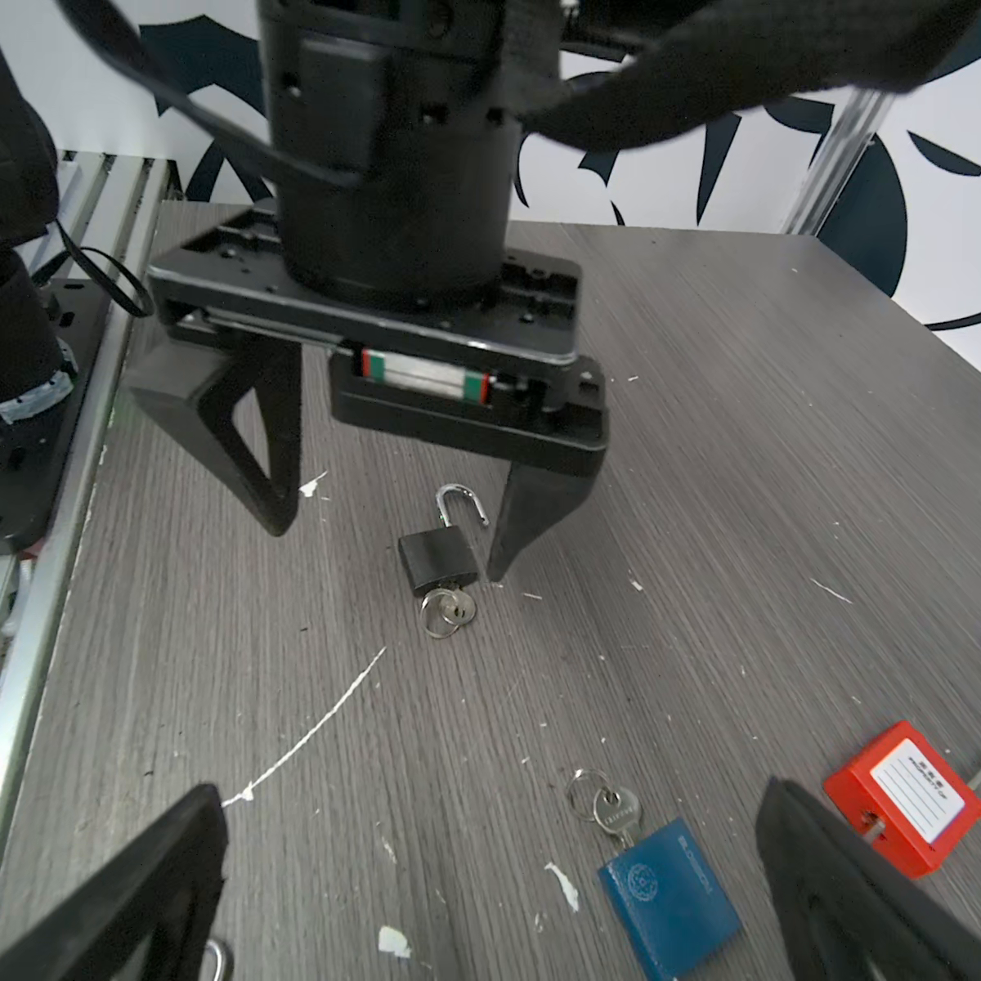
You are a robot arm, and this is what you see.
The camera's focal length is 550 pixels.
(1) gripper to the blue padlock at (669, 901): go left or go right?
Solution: right
